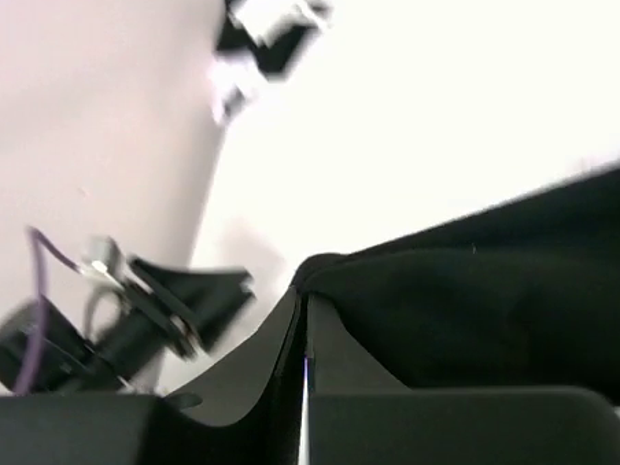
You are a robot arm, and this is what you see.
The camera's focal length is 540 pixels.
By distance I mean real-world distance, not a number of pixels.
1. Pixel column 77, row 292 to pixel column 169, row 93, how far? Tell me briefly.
Somewhere around 352 millimeters.
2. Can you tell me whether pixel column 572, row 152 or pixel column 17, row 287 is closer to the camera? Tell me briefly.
Closer: pixel column 572, row 152
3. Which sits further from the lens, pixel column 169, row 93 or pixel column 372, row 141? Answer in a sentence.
Pixel column 169, row 93 sits farther back.
